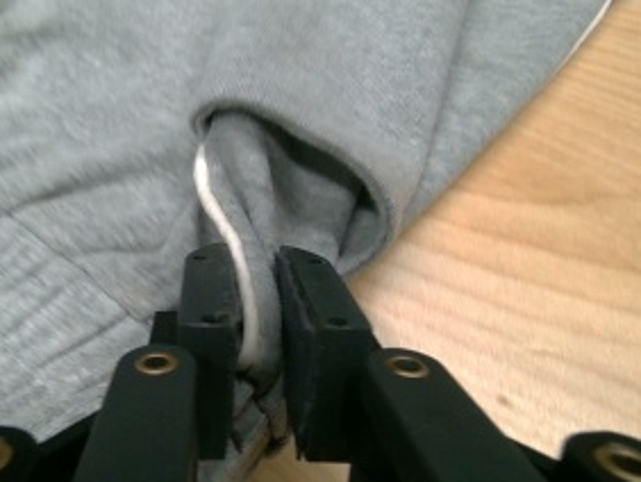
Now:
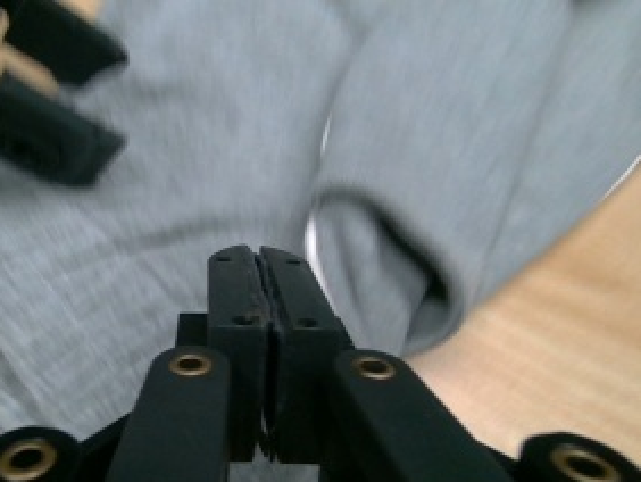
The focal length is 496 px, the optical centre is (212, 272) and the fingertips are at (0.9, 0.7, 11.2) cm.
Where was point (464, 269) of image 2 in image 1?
[395, 174]
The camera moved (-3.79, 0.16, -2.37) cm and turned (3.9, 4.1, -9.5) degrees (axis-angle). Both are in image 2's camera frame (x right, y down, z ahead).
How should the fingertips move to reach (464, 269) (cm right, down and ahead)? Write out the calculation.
Match in image 1: (395, 174)
Lens distortion: small
With the camera's turn undone = (395, 174) rotated by (-3.9, -4.1, 9.5) degrees = (365, 238)
Parallax in x = 365 - 464 = -99 px
Pixels from centre = 365 - 212 = 153 px
Depth = (focal length * move right - pixels from centre * move ahead) / parallax = (496 * (-3.79) - 153 * (-2.37)) / (-99) = (-1879.84 - (-362.61)) / (-99) = -1517.23 / (-99) = 15.3 cm
Right of the camera = (x - centre x) * depth / focal length = (464 - 212) * 15.3 / 496 = 7.8 cm
Down from the camera = (y - centre y) * depth / focal length = (269 - 272) * 15.3 / 496 = -0.1 cm
Offset = (right, down, depth) - fingertips = (7.8, -0.1, 15.3) - (0.9, 0.7, 11.2) = (6.9, -0.8, 4.1) cm
Between the fingers? no
